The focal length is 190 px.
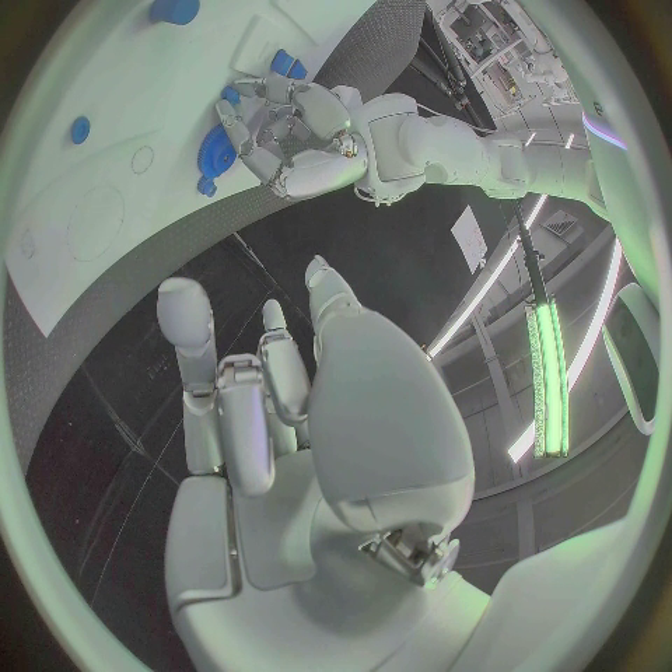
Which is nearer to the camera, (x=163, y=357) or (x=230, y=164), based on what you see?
(x=230, y=164)

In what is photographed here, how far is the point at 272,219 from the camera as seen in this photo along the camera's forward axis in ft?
2.787

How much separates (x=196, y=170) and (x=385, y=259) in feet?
3.007

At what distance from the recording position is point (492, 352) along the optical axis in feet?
5.667

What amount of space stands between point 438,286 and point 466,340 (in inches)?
68.69

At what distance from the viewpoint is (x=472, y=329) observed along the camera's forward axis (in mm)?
2246

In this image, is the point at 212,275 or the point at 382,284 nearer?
the point at 212,275

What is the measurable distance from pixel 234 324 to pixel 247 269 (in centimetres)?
25.1

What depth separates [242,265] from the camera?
2.810 feet

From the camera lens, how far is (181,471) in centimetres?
48.3

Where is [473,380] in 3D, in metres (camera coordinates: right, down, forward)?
(1.872, 0.467, 1.997)

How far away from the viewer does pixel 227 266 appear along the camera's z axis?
2.605 feet

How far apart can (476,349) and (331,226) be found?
2401mm

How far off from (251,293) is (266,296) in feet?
0.270

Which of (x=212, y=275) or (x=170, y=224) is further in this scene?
(x=212, y=275)

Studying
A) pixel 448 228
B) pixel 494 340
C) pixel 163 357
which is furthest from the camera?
pixel 494 340

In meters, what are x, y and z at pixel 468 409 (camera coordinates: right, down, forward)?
(1.857, 0.798, 2.047)

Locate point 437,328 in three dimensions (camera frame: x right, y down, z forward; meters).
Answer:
(0.686, -0.035, 1.083)

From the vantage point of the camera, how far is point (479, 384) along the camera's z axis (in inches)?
77.07

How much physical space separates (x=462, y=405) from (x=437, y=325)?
1.724 m

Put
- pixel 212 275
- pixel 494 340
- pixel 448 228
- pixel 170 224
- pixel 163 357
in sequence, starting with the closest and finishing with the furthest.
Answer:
pixel 170 224
pixel 163 357
pixel 212 275
pixel 448 228
pixel 494 340

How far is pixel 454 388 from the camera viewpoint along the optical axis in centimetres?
221.4

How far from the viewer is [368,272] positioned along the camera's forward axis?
3.153 feet
